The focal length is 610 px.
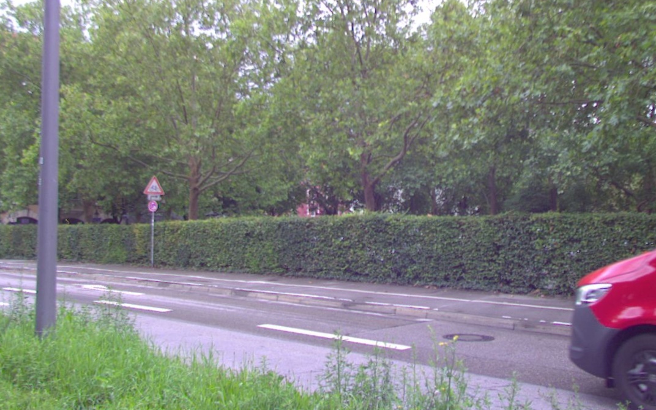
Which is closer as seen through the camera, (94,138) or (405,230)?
(405,230)

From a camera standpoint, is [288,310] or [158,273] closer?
[288,310]

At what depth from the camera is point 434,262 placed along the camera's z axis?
51.2 feet

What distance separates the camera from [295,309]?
12.8 metres

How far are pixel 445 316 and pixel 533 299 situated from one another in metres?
3.16

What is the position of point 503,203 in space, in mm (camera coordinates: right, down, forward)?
(16043, -122, 54354)

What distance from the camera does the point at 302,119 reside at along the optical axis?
26.3m

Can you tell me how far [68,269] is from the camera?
90.1 feet

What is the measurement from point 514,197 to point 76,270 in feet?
118

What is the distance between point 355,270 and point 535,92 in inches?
311

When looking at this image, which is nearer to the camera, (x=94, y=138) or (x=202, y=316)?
(x=202, y=316)

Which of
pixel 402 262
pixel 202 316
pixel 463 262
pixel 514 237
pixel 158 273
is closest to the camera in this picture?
pixel 202 316

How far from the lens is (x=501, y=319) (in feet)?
34.6

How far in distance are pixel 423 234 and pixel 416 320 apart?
4761mm

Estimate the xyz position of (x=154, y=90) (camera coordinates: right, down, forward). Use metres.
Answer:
(-7.38, -4.75, 27.11)

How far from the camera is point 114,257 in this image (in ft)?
91.7

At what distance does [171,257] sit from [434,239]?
1295 centimetres

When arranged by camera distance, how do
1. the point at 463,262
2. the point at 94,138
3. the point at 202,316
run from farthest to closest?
1. the point at 94,138
2. the point at 463,262
3. the point at 202,316

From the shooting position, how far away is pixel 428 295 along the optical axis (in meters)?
14.3

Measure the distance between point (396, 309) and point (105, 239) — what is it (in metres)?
20.2

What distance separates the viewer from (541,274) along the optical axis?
1346cm

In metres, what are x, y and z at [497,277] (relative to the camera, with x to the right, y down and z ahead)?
(4.08, 1.70, 14.38)

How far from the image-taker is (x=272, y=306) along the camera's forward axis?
13692 millimetres
